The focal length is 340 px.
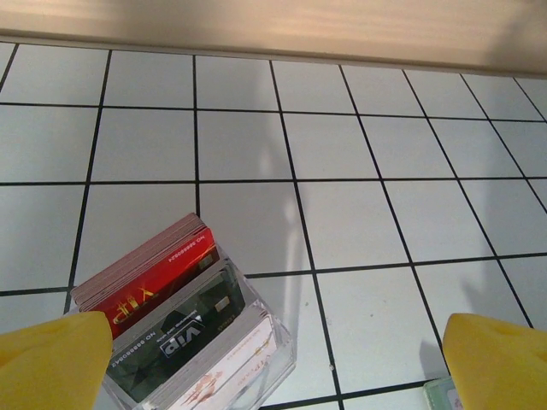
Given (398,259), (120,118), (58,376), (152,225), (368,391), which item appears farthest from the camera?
(120,118)

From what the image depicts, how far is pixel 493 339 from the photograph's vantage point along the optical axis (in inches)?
2.98

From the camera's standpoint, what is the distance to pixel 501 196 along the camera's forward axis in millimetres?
394

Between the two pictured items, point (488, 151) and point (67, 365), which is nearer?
point (67, 365)

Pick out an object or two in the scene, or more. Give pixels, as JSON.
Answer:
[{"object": "clear box", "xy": [184, 333]}]

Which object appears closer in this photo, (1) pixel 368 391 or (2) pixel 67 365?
(2) pixel 67 365

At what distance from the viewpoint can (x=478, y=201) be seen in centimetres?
38.3

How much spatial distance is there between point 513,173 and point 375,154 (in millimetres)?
183

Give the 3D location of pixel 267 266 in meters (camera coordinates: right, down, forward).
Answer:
(-0.004, 0.052, 0.299)

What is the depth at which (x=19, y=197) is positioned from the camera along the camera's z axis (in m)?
0.292

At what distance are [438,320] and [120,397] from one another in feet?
0.851

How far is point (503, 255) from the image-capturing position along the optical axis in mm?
349

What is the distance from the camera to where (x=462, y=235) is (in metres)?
0.354

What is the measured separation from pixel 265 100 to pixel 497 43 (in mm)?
397

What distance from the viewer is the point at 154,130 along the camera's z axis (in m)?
0.356

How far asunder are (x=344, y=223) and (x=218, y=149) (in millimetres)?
152

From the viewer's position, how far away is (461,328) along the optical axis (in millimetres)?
88

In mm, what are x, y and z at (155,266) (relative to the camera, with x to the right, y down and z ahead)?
(-69, 35, 201)
